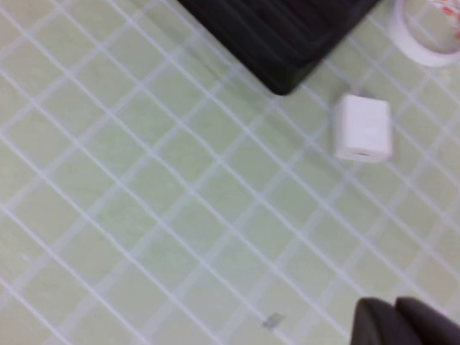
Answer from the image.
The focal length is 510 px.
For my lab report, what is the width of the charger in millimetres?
52 mm

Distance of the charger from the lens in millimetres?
475 mm

